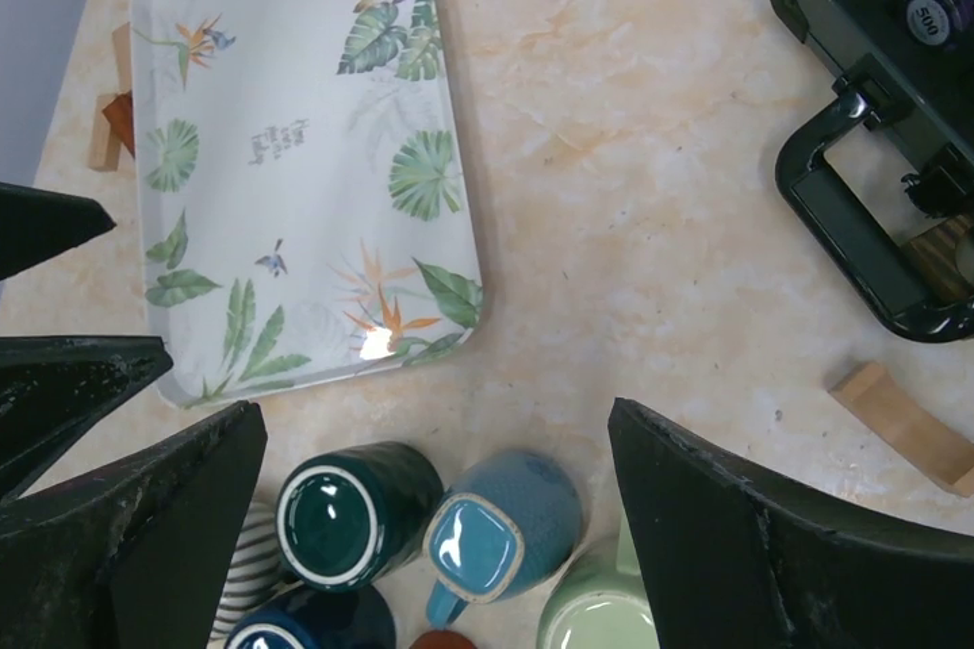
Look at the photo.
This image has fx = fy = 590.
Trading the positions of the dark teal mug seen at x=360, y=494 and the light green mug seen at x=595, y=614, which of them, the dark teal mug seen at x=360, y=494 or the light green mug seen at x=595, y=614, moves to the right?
the dark teal mug
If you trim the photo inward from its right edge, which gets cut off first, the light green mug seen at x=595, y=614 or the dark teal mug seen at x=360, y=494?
the light green mug
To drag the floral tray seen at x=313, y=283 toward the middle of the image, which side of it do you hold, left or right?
right
